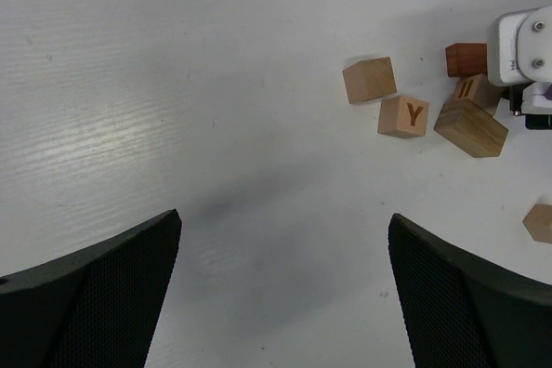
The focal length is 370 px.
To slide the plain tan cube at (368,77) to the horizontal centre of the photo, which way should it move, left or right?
Left.
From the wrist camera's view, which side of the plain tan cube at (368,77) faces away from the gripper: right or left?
Right.
